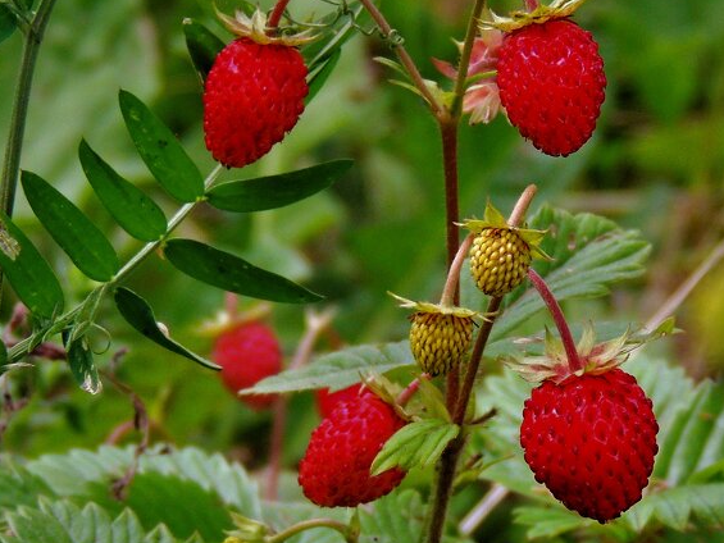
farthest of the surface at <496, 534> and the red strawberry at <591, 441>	the surface at <496, 534>
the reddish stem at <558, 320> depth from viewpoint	0.21 m
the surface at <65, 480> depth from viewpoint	0.26 m
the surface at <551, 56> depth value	0.20 m
